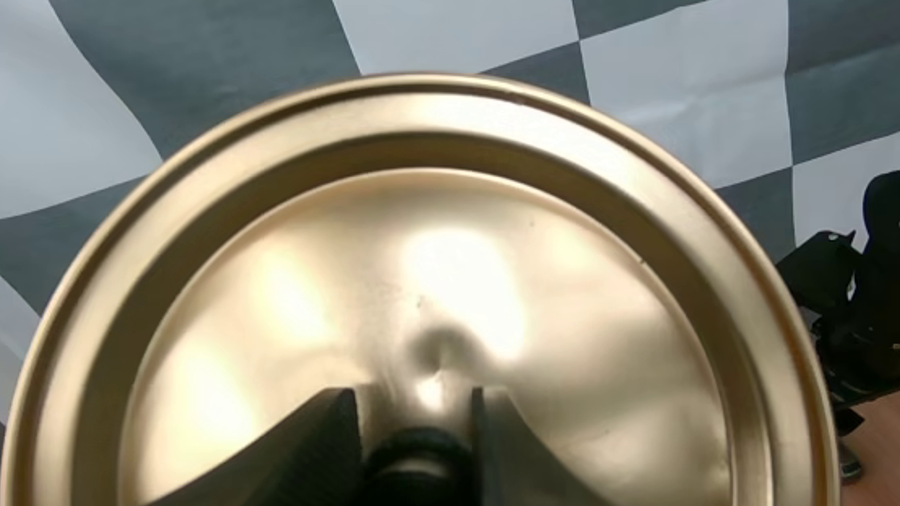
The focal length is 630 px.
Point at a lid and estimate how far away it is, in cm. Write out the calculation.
Location: (404, 239)
Endpoints: (55, 296), (821, 378)
Size in the image = sqrt((821 - 55)^2 + (378 - 296)^2) = 770 px
True size ≈ 17.3 cm
Depth = focal length * true size / size in the image = 630 * 17.3 / 770 = 14.2 cm
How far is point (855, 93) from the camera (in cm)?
50.6
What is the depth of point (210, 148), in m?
0.148
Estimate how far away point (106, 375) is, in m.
0.144
